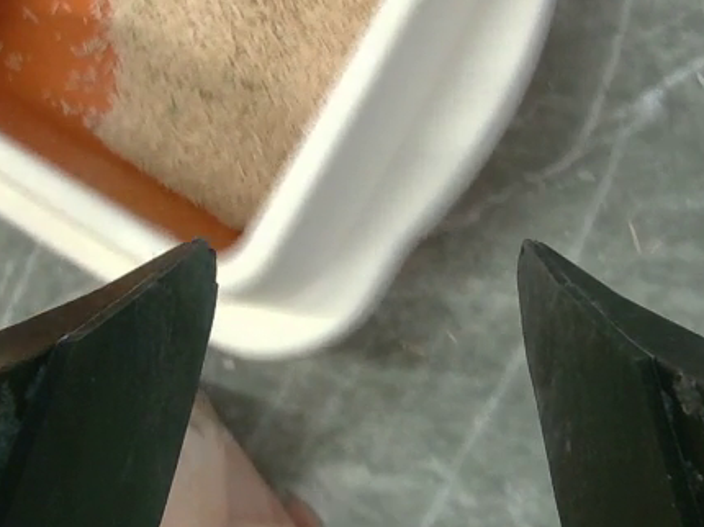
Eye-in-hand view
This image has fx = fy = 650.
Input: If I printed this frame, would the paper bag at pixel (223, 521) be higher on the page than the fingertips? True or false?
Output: False.
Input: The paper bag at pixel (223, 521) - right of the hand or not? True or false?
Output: False.
